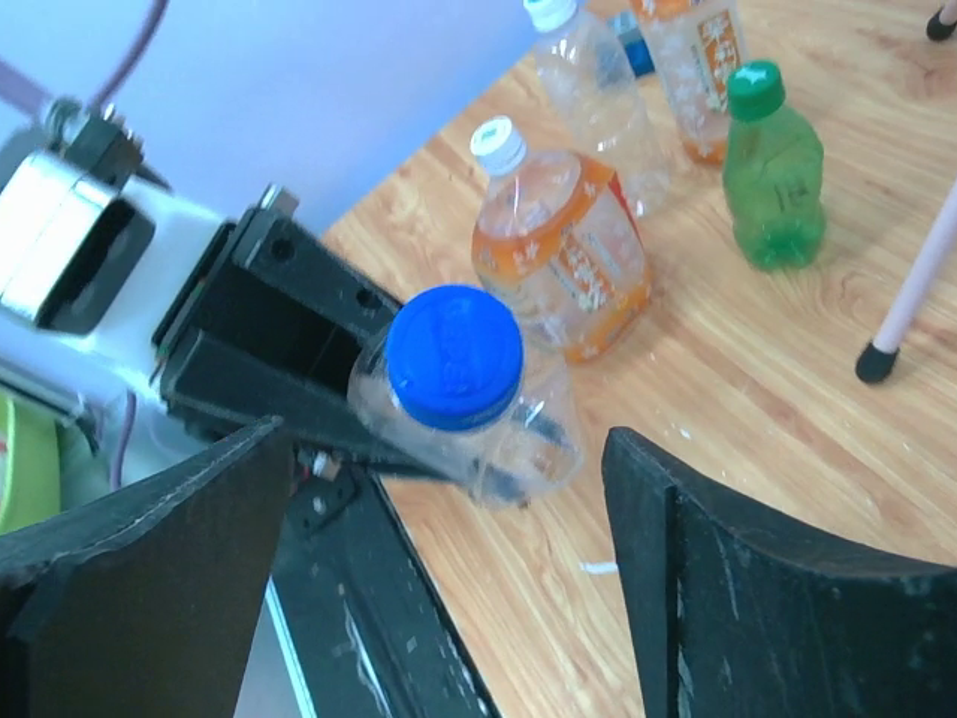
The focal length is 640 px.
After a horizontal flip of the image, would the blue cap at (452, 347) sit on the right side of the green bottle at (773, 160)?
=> Yes
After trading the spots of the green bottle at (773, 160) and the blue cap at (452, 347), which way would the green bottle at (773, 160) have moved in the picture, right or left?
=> Left
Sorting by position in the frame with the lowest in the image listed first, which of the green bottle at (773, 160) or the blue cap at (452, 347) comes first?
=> The blue cap
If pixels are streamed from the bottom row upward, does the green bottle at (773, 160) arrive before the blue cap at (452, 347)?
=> No
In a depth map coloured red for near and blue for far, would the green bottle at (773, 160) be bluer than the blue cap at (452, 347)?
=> Yes
